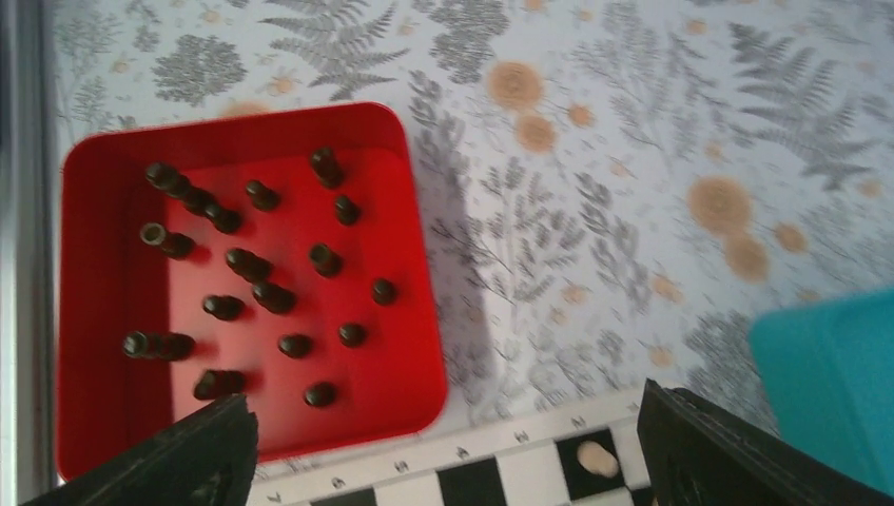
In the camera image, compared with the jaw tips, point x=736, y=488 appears lower.
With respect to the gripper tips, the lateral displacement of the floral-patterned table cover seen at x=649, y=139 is 13.9 cm right.
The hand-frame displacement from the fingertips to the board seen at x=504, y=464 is 2.8 cm right, 15.7 cm down and 12.1 cm forward.
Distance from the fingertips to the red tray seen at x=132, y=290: 26.9 cm.
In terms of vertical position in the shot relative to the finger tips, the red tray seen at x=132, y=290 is further up.
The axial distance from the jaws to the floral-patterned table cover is 27.0 cm.
